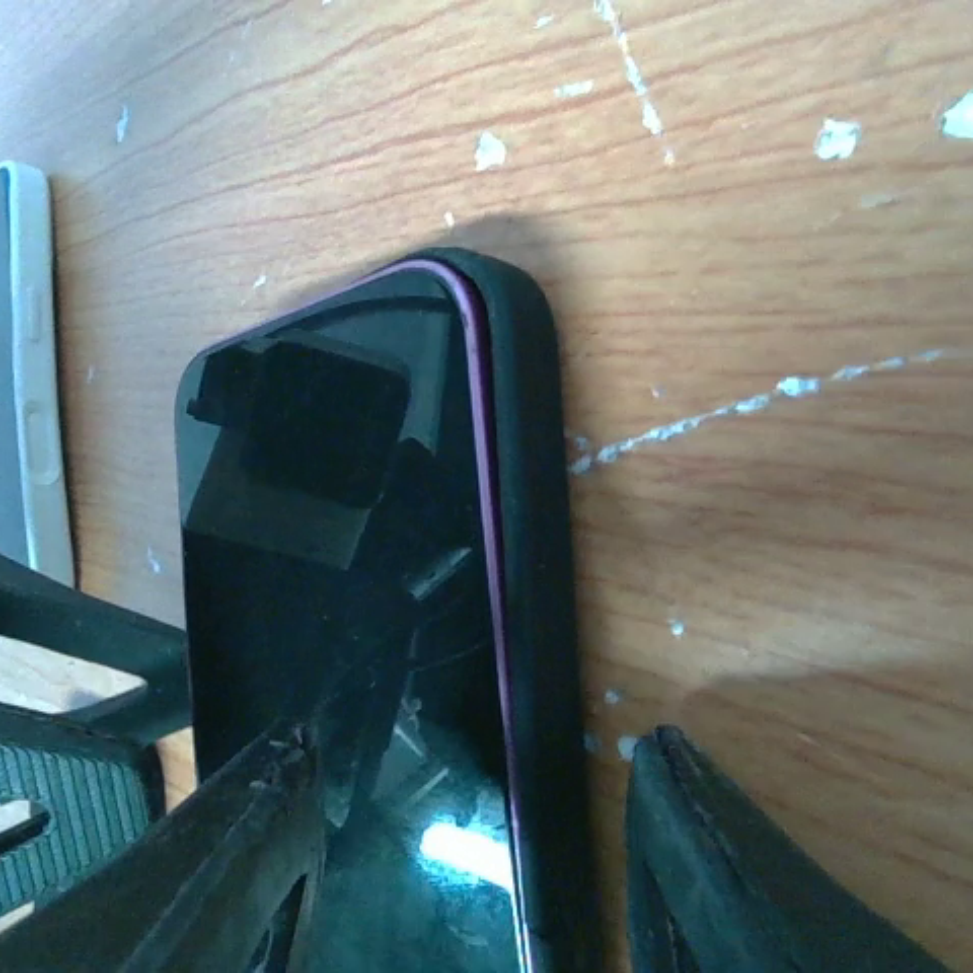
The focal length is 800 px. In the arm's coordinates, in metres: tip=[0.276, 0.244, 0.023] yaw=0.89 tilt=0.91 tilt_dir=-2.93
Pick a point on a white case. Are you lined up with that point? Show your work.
White case: pixel (7, 365)
Spot straight below the gripper: (494, 749)
Offset right in the picture ≈ -0.211 m
Offset up in the picture ≈ 0.076 m
Picture right, in the arm's axes = (cos(yaw), sin(yaw)) = (cos(0.89), sin(0.89)) = (0.629, 0.777)
Picture up, in the arm's axes = (-sin(yaw), cos(yaw)) = (-0.777, 0.629)
Move = offset right × picture right + offset up × picture up = -0.211 × (0.629, 0.777) + 0.076 × (-0.777, 0.629) = (-0.192, -0.116) m
Goal = tip + move = (0.276, 0.244) + (-0.192, -0.116) = (0.084, 0.128) m
Distance to move = √((-0.192)² + (-0.116)²) = 0.224 m
Lined up (within 0.02 m)? 0.224 ≥ 0.02, so no
